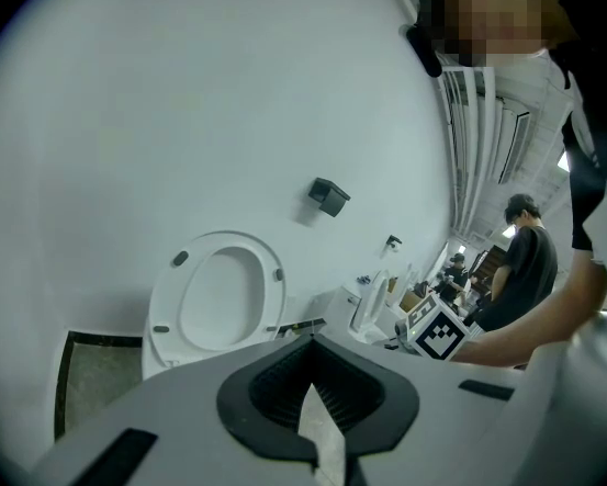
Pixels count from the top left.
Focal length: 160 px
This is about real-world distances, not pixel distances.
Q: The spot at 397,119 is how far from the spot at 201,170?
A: Around 132.3 cm, point to point.
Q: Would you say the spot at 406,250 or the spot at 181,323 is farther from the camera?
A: The spot at 406,250 is further away.
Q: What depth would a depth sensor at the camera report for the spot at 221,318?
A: It's 43.3 cm away.
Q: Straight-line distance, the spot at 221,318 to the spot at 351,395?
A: I get 47.9 cm.
